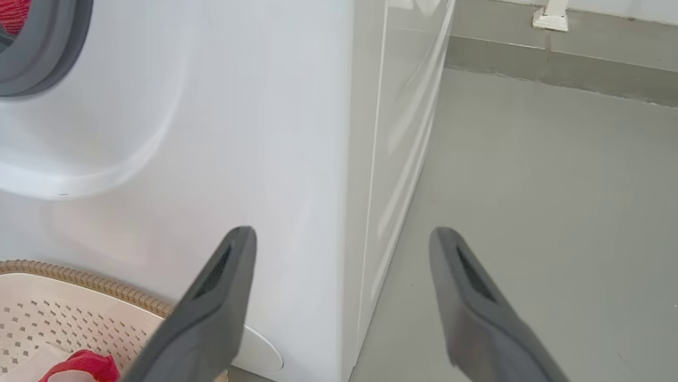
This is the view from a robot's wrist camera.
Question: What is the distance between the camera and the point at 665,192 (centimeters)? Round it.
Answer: Looks like 66 cm.

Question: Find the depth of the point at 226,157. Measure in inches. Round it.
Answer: The camera is 9 in from the point at 226,157.

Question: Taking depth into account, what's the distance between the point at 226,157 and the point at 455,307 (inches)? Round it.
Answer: They're about 6 in apart.

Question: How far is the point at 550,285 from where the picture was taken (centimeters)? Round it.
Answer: Maybe 54 cm.

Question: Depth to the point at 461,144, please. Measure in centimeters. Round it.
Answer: The camera is 73 cm from the point at 461,144.

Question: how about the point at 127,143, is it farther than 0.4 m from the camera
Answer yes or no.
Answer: no

